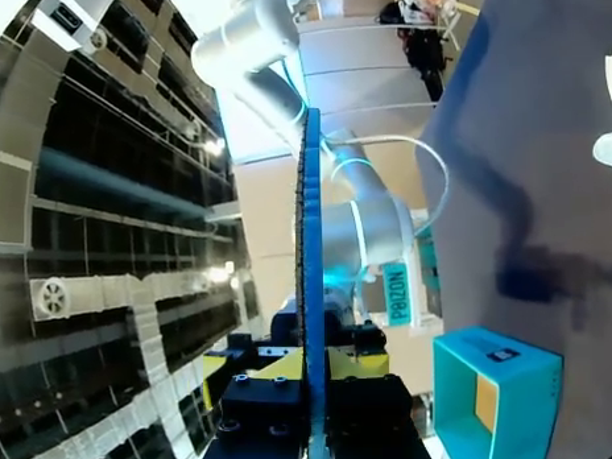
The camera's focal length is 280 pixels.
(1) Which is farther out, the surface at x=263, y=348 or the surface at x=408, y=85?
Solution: the surface at x=408, y=85
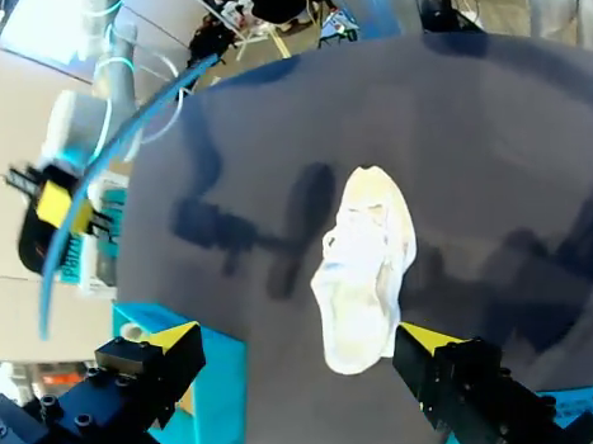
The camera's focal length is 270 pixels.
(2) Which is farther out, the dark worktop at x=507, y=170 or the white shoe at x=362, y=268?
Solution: the dark worktop
